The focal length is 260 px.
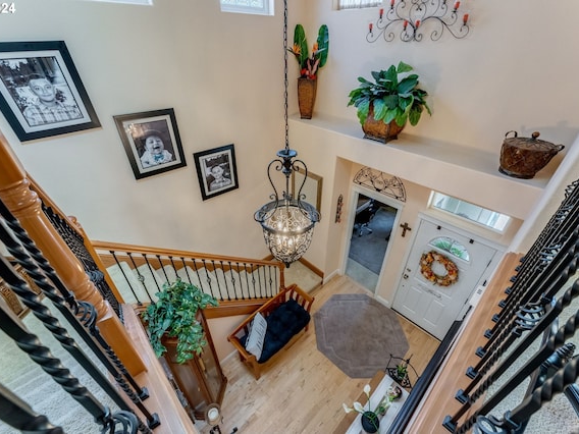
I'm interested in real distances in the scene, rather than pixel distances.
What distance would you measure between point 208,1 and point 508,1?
2894 mm

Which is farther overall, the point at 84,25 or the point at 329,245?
the point at 329,245

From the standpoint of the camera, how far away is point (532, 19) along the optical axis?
2204mm

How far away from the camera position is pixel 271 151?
4200 mm

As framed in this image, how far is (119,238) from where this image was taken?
121 inches

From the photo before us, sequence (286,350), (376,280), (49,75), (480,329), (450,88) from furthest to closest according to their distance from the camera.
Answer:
(376,280), (286,350), (450,88), (49,75), (480,329)

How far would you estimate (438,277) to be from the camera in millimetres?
3848

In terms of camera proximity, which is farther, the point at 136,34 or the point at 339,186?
the point at 339,186

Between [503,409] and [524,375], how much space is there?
0.69 m

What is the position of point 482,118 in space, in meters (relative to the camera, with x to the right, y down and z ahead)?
(2.03, -1.03, 2.71)

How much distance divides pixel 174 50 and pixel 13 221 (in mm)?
2792

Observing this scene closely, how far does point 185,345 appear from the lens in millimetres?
2363

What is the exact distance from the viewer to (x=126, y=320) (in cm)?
206

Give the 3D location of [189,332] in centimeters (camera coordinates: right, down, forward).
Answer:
(-90, 104, 239)

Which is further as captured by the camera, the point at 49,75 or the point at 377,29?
the point at 377,29

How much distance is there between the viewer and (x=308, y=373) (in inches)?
150

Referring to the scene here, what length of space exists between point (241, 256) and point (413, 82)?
356 centimetres

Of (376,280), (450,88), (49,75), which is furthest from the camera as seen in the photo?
(376,280)

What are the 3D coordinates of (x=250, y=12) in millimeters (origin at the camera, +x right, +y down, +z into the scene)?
(-475, -2495, 3227)

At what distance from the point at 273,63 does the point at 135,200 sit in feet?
8.32

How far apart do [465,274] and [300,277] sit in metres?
2.73

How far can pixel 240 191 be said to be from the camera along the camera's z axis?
4.11 metres

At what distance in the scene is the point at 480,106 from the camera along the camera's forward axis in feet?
8.81
